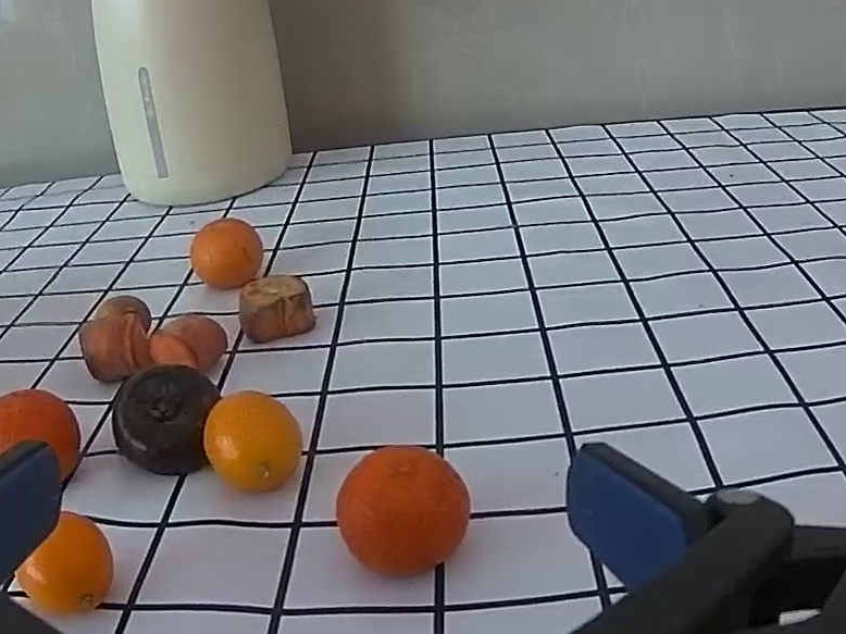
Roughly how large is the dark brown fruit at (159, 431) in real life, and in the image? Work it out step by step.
Real size ≈ 4.1 cm
Edge pixels: (152, 472), (173, 364)
Size in the image = √((173 − 152)² + (472 − 364)²) = 110 px
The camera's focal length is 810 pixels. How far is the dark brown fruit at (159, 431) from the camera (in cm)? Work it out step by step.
Depth = focal length × real size ÷ size in the image = 810 × 4.1 ÷ 110 = 30.2 cm
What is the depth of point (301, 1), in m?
0.646
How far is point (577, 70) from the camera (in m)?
0.637
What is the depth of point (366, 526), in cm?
22.1
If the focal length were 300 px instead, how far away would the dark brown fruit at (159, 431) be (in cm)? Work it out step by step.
Depth = focal length × real size ÷ size in the image = 300 × 4.1 ÷ 110 = 11.2 cm
